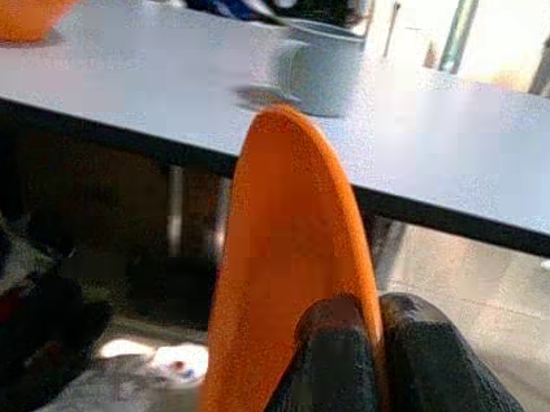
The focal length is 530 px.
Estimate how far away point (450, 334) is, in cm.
7.5
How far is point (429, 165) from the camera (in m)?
0.445
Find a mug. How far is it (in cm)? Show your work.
Pixel: (320, 56)
Endpoints: (277, 58), (355, 78)
Size in the image = √((355 − 277)² + (78 − 58)²) = 81 px
Actual size ≈ 7.6 cm
Distance from the camera = focal length × actual size / size in the image = 530 × 7.6 / 81 = 49.7 cm
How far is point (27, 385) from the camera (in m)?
0.890
